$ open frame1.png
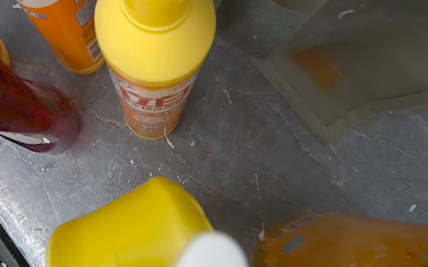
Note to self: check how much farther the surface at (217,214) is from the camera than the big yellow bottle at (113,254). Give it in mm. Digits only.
223
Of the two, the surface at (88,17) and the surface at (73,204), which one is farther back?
surface at (73,204)
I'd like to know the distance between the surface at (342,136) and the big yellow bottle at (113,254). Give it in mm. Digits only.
305
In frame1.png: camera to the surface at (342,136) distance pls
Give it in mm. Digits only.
374
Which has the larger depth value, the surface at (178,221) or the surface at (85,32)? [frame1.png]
surface at (85,32)
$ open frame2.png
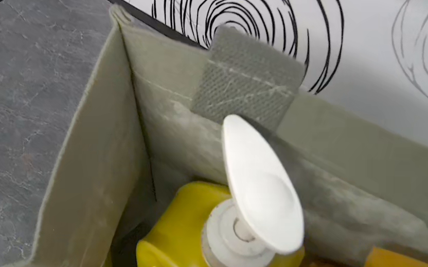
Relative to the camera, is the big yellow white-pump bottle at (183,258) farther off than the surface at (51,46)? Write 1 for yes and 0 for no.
0
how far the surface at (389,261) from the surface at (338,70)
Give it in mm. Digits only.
381
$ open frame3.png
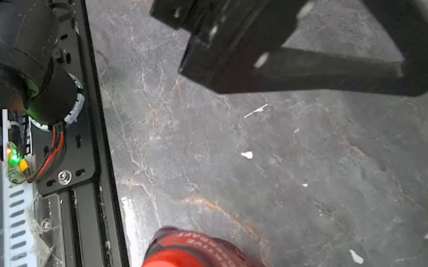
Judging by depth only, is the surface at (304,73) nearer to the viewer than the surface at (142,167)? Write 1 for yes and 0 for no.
1
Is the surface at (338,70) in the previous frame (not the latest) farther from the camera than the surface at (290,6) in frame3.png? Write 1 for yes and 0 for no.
1
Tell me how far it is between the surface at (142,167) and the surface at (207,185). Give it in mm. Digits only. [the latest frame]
70
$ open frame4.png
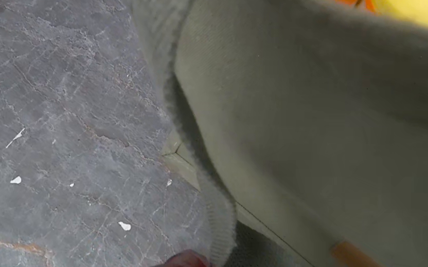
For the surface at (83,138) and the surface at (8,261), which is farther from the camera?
surface at (83,138)
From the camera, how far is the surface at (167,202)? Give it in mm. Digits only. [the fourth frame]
309
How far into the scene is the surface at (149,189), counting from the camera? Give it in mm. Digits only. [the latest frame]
312
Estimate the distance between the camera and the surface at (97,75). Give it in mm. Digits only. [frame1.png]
335
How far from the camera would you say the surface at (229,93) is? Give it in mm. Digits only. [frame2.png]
156
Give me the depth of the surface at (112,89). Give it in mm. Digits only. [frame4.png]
357
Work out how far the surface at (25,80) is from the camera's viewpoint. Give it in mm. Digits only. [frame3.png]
269
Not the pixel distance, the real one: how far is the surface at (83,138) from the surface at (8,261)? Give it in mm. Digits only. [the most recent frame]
124
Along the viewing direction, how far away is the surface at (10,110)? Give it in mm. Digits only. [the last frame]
337
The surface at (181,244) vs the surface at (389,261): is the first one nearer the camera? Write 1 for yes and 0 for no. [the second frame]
0
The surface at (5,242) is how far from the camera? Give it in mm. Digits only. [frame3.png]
332
